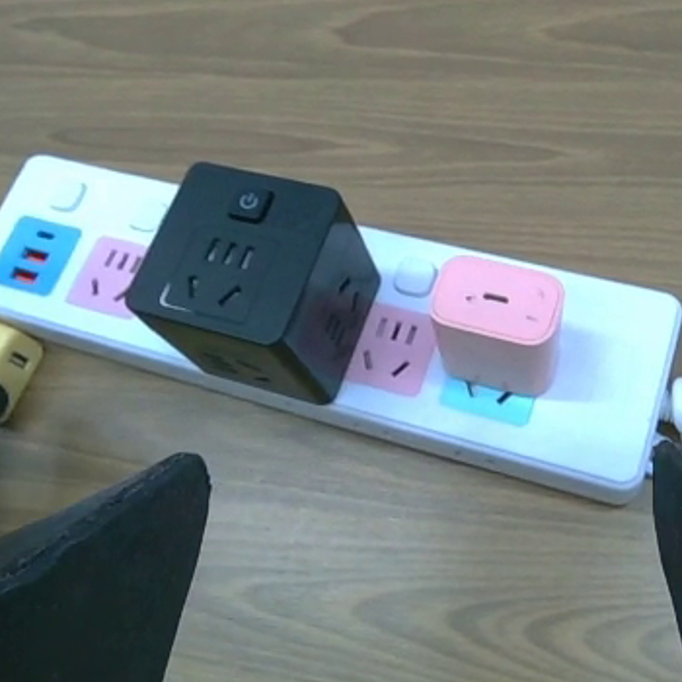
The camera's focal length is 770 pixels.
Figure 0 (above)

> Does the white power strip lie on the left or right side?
right
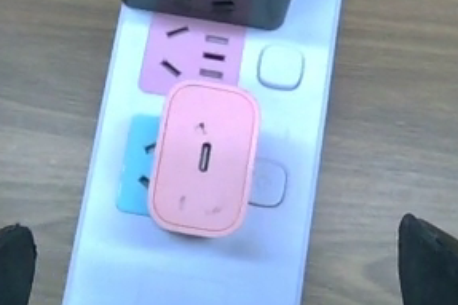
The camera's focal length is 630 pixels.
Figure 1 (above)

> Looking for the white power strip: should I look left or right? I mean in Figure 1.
left
